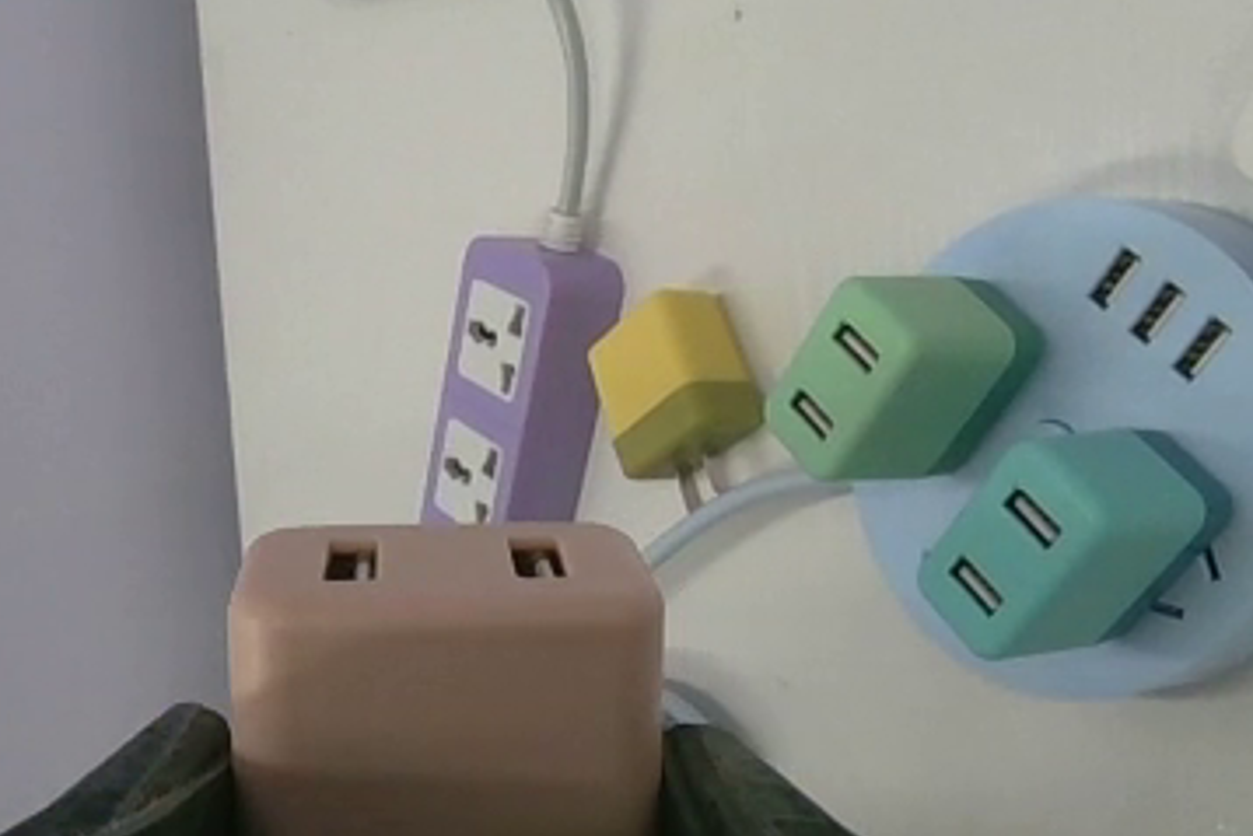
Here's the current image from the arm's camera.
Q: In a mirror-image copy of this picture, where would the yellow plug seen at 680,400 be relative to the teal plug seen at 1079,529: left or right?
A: right
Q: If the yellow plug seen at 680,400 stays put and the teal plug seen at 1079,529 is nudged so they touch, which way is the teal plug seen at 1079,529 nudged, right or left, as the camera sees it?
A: left
